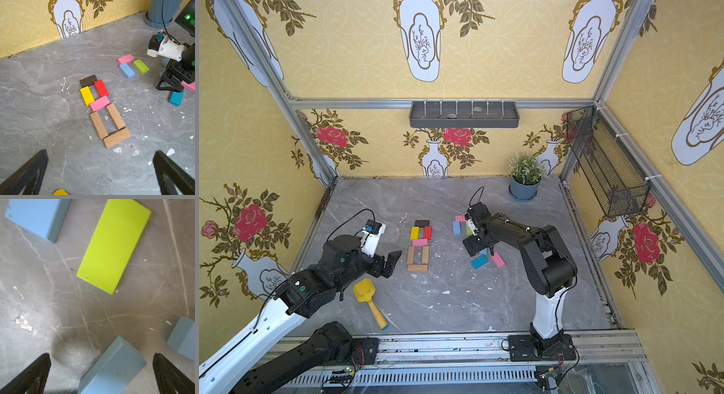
**Question:** how do i move the hand so it points straight at the light blue block at column 114, row 366, left/right and up/down
Use centimeters.
**Answer:** 1.2 right and 0.2 down

